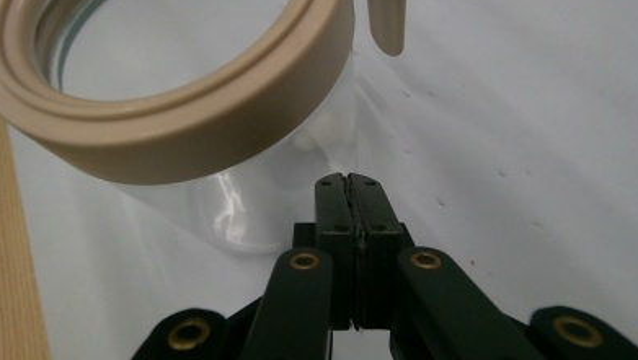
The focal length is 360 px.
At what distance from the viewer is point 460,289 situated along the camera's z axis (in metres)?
0.06

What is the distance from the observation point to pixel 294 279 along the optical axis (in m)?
0.06

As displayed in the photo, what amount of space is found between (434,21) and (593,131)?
0.286ft

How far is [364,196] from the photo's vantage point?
0.09m

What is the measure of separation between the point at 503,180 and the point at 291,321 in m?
0.12

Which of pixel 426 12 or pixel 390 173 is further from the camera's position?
pixel 426 12

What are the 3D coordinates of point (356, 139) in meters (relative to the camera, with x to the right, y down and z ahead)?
(0.016, -0.018, 0.156)

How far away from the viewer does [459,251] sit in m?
0.13

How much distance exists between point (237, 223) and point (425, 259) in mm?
94

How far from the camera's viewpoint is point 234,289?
0.452 feet

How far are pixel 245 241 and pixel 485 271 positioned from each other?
0.302 ft

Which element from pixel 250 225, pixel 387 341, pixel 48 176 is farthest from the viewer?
pixel 48 176

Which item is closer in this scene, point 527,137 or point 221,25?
point 527,137

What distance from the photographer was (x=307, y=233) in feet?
0.29

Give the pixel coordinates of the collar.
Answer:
[214, 136]

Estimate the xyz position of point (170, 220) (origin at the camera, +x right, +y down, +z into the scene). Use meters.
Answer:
(-0.064, 0.018, 0.153)

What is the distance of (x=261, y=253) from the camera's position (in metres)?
0.14

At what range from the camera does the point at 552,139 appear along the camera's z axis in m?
0.15
